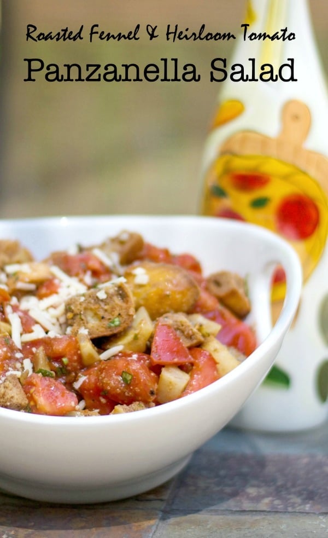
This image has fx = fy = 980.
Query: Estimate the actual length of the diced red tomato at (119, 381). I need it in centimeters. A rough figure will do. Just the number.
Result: 3
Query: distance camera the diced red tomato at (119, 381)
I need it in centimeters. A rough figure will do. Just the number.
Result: 44
